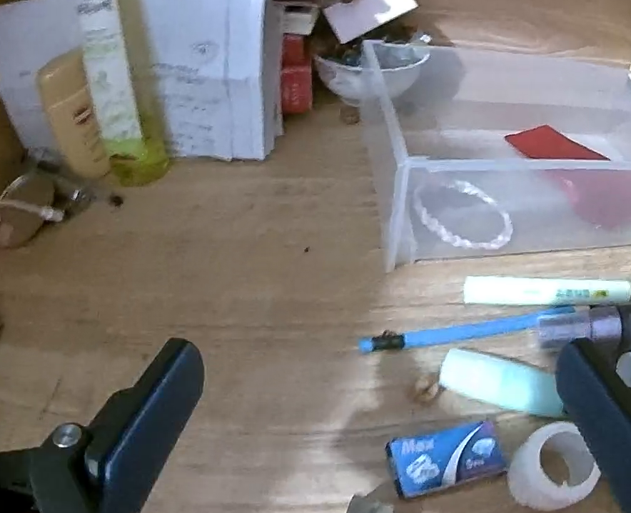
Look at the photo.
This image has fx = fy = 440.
Of the point at x=49, y=319 and the point at x=411, y=20, which sits deeper in the scene?
The point at x=411, y=20
Of the point at x=223, y=334 and the point at x=485, y=59, which sits deeper in the scene?
The point at x=485, y=59
Of the point at x=308, y=406 and the point at x=534, y=483, which sits deeper in the scene?
The point at x=308, y=406
Range to the point at x=412, y=363? Roughly is fine.
21 cm
Judging from the image, how far is the point at x=223, y=334 from the point at x=308, y=406? Roughly is fine.
6 cm
Work out how far the point at x=411, y=20 is from the point at x=412, y=363. Roughly is fine.
34 cm
